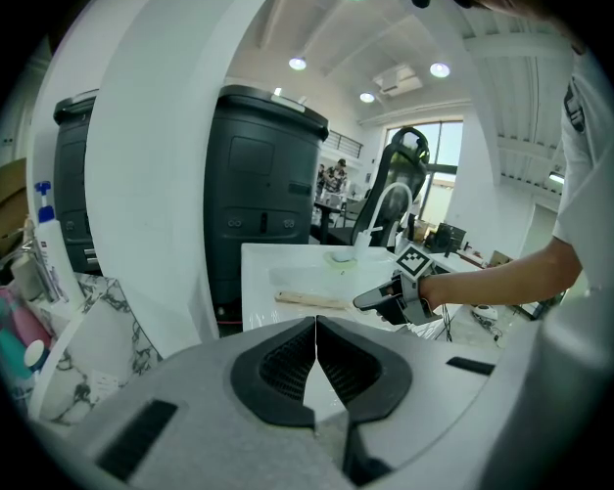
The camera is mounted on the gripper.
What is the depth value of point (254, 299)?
Roughly 32.4 cm
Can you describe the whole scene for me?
This is a wide, fisheye view of a bright indoor workspace with white walls, a high ceiling and round ceiling lights. A black gripper is in the foreground, and a person's arm reaches in from the right over a white surface. Large dark bins, a tall black chair and a bright window are further back.
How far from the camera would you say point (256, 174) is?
Roughly 50.0 cm
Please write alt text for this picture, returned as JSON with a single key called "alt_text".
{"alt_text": "Fisheye view past a black gripper toward a white surface, where a person's arm with a device at the hand reaches in from the right, with dark bins and a black chair behind."}
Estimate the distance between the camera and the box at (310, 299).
Roughly 36.7 cm
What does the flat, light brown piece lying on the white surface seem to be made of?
It looks like it is made of wood.
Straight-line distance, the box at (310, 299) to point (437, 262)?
Roughly 103.2 cm
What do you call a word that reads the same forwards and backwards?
A palindrome
